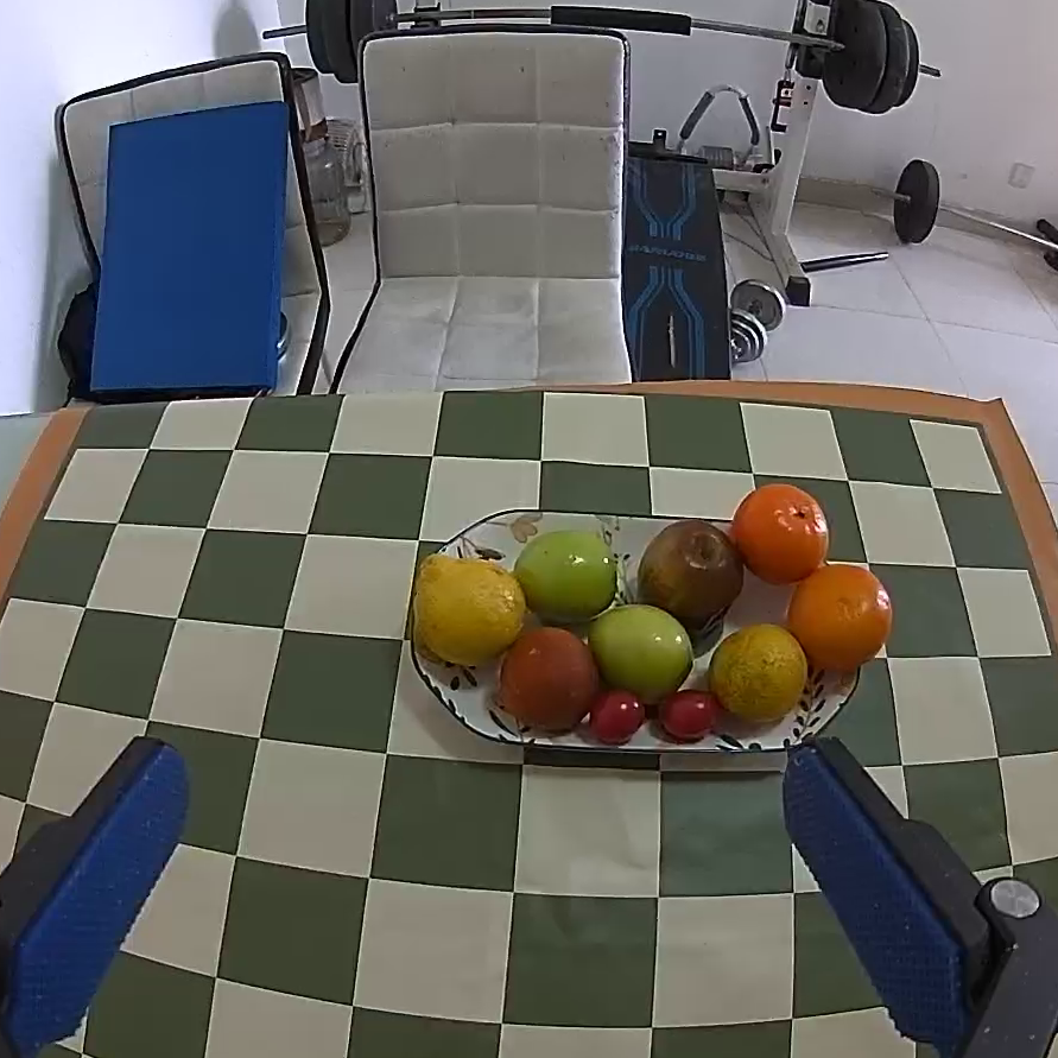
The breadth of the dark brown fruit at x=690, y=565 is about 59 millimetres.
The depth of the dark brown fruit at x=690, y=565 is 403 millimetres.
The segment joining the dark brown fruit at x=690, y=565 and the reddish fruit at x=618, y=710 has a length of 93 millimetres.
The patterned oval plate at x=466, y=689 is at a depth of 415 millimetres.
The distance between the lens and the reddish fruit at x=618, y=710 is 375 millimetres.
